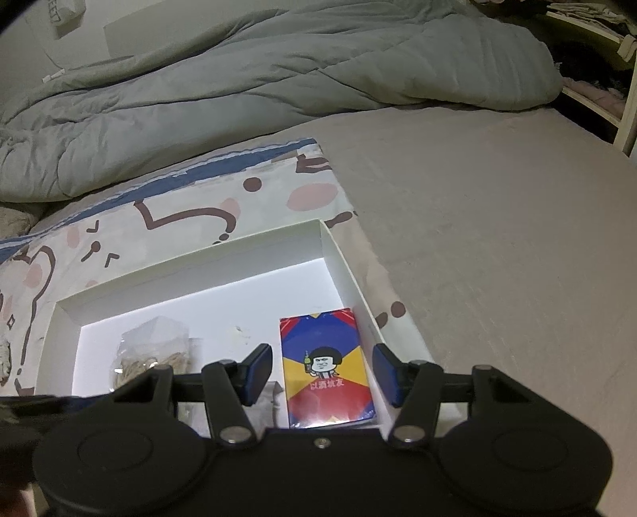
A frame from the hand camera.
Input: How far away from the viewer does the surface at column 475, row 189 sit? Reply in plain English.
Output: The range from the camera to the surface at column 475, row 189 is 38.5 centimetres.
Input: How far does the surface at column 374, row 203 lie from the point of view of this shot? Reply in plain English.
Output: Along the camera's viewing axis, the surface at column 374, row 203 is 37.8 centimetres out.
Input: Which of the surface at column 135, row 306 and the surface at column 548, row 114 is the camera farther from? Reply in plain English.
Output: Of the surface at column 135, row 306 and the surface at column 548, row 114, the one sitting further away is the surface at column 548, row 114.
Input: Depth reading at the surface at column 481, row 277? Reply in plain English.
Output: The depth at the surface at column 481, row 277 is 28.9 centimetres.
